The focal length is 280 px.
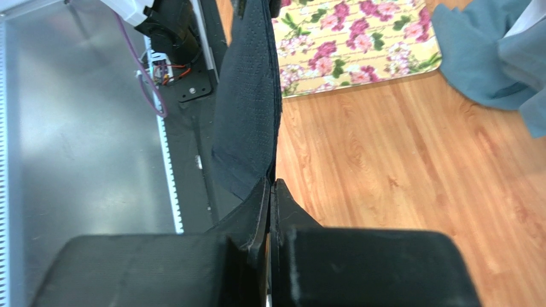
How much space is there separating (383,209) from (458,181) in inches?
4.87

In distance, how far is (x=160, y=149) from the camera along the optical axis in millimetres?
517

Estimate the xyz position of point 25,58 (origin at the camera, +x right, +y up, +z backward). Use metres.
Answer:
(-0.560, 0.216, -0.627)

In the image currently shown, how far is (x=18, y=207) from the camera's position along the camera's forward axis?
54.1 centimetres

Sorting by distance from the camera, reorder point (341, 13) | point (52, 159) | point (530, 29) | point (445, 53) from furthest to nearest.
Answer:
point (52, 159) > point (341, 13) > point (445, 53) > point (530, 29)

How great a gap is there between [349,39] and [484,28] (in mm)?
210

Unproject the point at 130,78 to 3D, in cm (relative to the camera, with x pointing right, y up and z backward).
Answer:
(-28.7, 15.3, -56.5)

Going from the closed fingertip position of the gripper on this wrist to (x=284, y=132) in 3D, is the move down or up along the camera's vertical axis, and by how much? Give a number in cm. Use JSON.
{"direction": "up", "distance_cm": 5.3}

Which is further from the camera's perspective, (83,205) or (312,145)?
(83,205)

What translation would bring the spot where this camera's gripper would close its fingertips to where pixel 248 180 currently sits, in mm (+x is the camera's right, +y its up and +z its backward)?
(-12, 0, -18)

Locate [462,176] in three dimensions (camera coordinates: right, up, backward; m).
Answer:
(0.302, -0.038, -0.427)

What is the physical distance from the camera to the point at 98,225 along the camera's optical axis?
0.505 meters

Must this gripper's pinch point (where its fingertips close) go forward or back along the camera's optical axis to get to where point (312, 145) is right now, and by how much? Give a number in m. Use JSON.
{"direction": "forward", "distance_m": 0.327}

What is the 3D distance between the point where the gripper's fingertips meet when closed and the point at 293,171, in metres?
0.326

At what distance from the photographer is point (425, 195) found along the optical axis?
0.430 metres

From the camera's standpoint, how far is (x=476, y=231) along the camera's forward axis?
1.338 ft

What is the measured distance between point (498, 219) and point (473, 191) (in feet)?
0.167

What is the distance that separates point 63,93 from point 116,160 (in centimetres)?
21.5

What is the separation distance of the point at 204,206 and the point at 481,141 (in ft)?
1.531

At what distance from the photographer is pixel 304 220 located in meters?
0.089

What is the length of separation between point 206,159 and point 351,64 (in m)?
0.312

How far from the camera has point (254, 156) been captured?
15.1cm

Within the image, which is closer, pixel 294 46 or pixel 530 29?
pixel 530 29

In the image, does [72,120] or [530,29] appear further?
[72,120]

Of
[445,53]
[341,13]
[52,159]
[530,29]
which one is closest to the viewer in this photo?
[530,29]

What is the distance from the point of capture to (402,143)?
1.485 ft

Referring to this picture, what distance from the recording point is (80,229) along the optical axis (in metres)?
0.509
